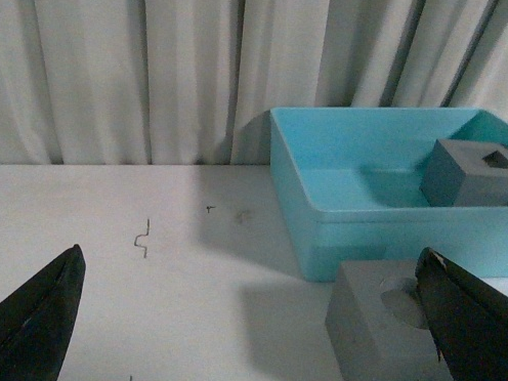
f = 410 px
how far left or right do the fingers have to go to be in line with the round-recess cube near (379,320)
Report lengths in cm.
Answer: right 12.0 cm
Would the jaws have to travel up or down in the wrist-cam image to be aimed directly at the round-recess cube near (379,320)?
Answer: down
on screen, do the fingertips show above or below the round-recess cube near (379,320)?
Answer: above
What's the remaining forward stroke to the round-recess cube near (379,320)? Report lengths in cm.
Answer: approx. 12.4 cm
